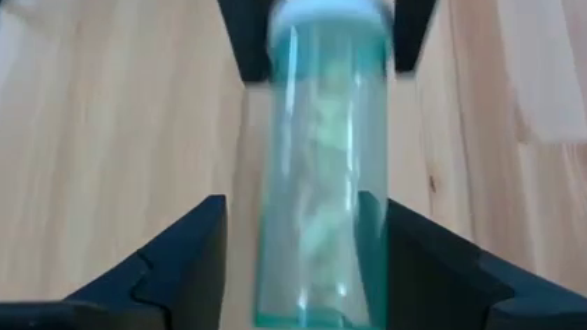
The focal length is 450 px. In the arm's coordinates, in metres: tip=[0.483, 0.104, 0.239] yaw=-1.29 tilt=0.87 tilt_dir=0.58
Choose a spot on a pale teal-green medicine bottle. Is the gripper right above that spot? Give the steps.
Pale teal-green medicine bottle: pixel (322, 234)
Spot straight below the gripper: (292, 214)
Error right in the image ≈ 0.012 m
Error up in the image ≈ -0.013 m
Image right, in the arm's axes = (cos(yaw), sin(yaw)) = (cos(-1.29), sin(-1.29)) = (0.277, -0.961)
Image up, in the arm's axes = (-sin(yaw), cos(yaw)) = (0.961, 0.277)
Move = error right · image right + error up · image up = 0.012 · (0.277, -0.961) + (-0.013) · (0.961, 0.277) = (-0.009, -0.015) m
New position = tip + move = (0.483, 0.104) + (-0.009, -0.015) = (0.474, 0.089) m
Distance to move = √((-0.009)² + (-0.015)²) = 0.017 m
Lined up (within 0.02 m)? 0.017 < 0.02, so yes
